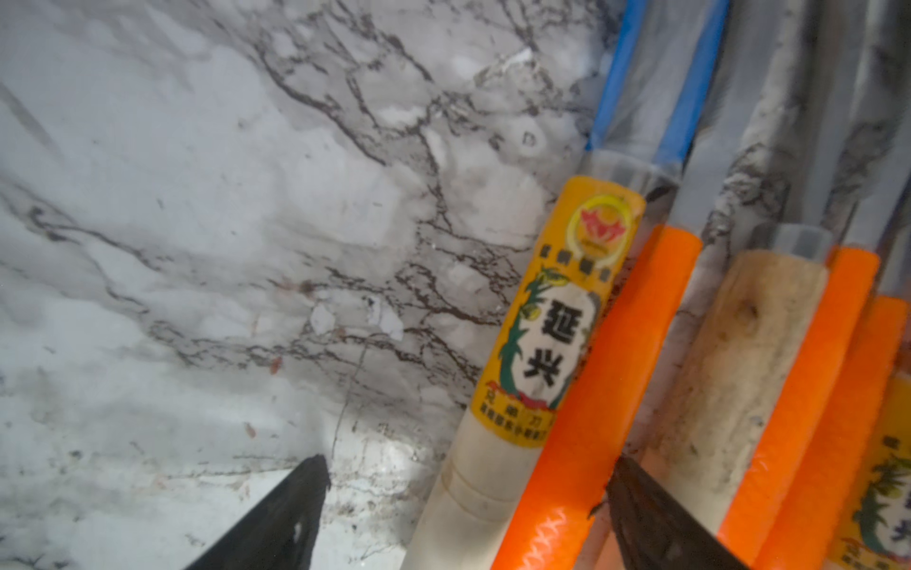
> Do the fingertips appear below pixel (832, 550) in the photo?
no
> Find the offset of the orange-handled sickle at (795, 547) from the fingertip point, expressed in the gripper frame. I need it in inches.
right by 5 inches; down by 1 inch; back by 0 inches
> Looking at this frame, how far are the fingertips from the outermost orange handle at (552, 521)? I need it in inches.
1 inch
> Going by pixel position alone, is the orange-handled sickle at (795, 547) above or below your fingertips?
below
